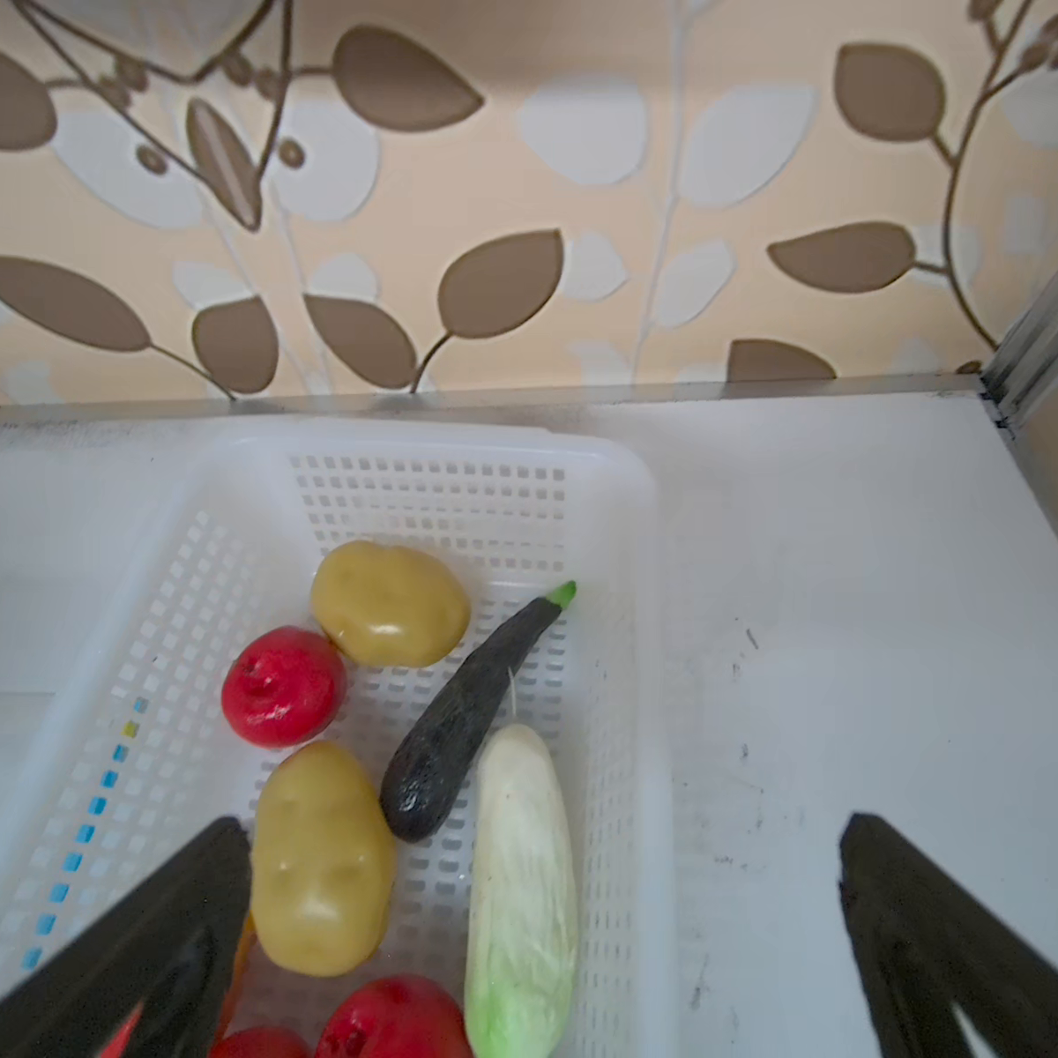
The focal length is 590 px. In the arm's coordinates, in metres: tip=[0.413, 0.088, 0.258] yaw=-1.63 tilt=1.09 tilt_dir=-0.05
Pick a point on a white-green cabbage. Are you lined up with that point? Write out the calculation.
White-green cabbage: at (521, 945)
Where the gripper would land if it went straight down: (549, 925)
Error right in the image ≈ -0.012 m
Error up in the image ≈ -0.007 m
Image right, in the arm's axes = (cos(yaw), sin(yaw)) = (cos(-1.63), sin(-1.63)) = (-0.059, -0.998)
Image up, in the arm's axes = (-sin(yaw), cos(yaw)) = (0.998, -0.059)
Move = error right · image right + error up · image up = -0.012 · (-0.059, -0.998) + (-0.007) · (0.998, -0.059) = (-0.006, 0.012) m
New position = tip + move = (0.413, 0.088) + (-0.006, 0.012) = (0.407, 0.100) m
Length of the move = √((-0.006)² + 0.012²) = 0.013 m
Lined up (within 0.02 m)? 0.013 < 0.02, so yes
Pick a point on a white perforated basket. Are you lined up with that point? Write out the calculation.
White perforated basket: at (527, 504)
Where the gripper would land if it went straight down: (549, 925)
Error right in the image ≈ -0.011 m
Error up in the image ≈ 0.200 m
Image right, in the arm's axes = (cos(yaw), sin(yaw)) = (cos(-1.63), sin(-1.63)) = (-0.059, -0.998)
Image up, in the arm's axes = (-sin(yaw), cos(yaw)) = (0.998, -0.059)
Move = error right · image right + error up · image up = -0.011 · (-0.059, -0.998) + 0.200 · (0.998, -0.059) = (0.200, -0.001) m
New position = tip + move = (0.413, 0.088) + (0.200, -0.001) = (0.613, 0.087) m
Length of the move = √(0.200² + (-0.001)²) = 0.200 m
Lined up (within 0.02 m)? 0.200 ≥ 0.02, so no
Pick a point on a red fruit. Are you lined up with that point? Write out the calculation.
Red fruit: at (286, 681)
Where the gripper would land if it went straight down: (549, 925)
Error right in the image ≈ -0.137 m
Error up in the image ≈ 0.102 m
Image right, in the arm's axes = (cos(yaw), sin(yaw)) = (cos(-1.63), sin(-1.63)) = (-0.059, -0.998)
Image up, in the arm's axes = (-sin(yaw), cos(yaw)) = (0.998, -0.059)
Move = error right · image right + error up · image up = -0.137 · (-0.059, -0.998) + 0.102 · (0.998, -0.059) = (0.110, 0.131) m
New position = tip + move = (0.413, 0.088) + (0.110, 0.131) = (0.523, 0.219) m
Length of the move = √(0.110² + 0.131²) = 0.171 m
Lined up (within 0.02 m)? 0.171 ≥ 0.02, so no
